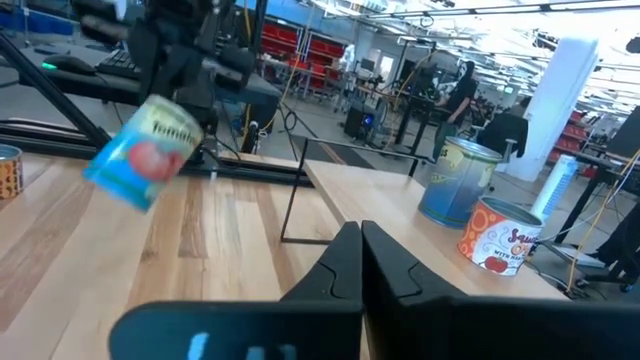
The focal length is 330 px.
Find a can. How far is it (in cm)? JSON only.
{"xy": [503, 229], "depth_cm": 31.4}
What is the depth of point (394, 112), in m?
4.485
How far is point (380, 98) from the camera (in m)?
4.505
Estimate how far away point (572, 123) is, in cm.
417.4
